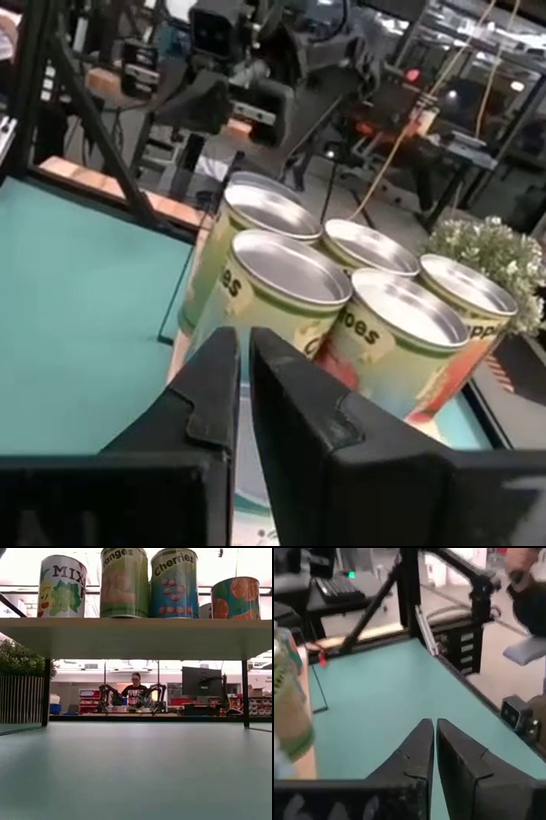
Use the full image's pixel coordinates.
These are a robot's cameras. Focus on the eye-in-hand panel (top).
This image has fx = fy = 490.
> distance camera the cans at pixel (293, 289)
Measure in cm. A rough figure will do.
approximately 24 centimetres
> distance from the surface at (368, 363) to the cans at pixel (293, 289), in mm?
approximately 58 millimetres
